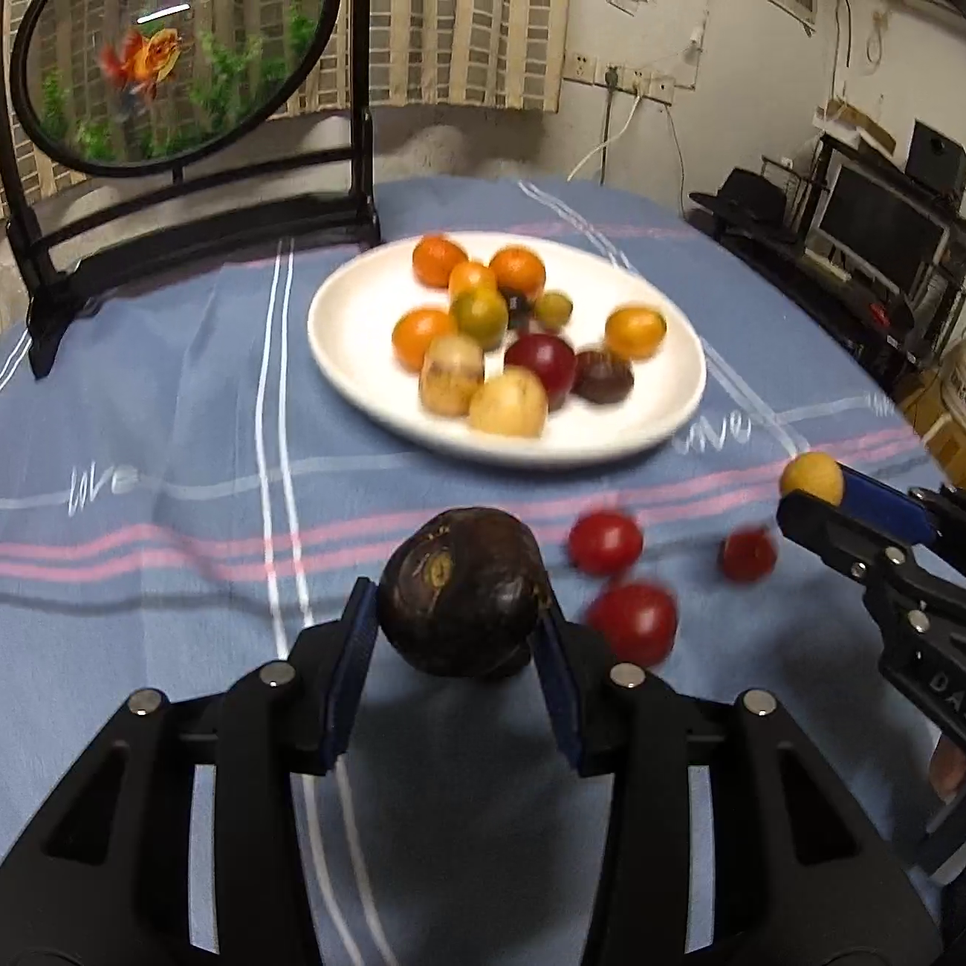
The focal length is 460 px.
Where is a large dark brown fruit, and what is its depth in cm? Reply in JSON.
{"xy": [464, 588], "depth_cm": 9.8}
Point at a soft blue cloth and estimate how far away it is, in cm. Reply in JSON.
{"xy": [88, 521], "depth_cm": 18.7}
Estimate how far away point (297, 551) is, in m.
0.19
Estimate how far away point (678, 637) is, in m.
0.17
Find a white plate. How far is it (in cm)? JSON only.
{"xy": [357, 307], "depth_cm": 29.7}
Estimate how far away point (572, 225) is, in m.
0.42
